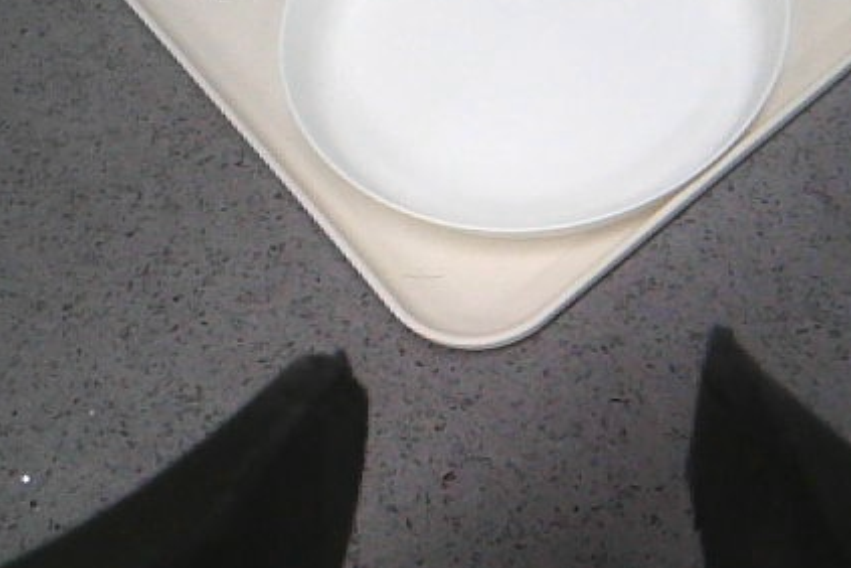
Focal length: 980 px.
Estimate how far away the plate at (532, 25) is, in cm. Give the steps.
Physical span: about 18.2 cm
Edges: (280, 55), (787, 12)
Span in pixels = sqrt((787 - 280)^2 + (55 - 12)^2) = 509 px
Distance = focal length * physical span / span in pixels = 980 * 18.2 / 509 = 35.0 cm
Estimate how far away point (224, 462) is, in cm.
8.9
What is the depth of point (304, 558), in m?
0.099
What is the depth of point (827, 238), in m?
0.319
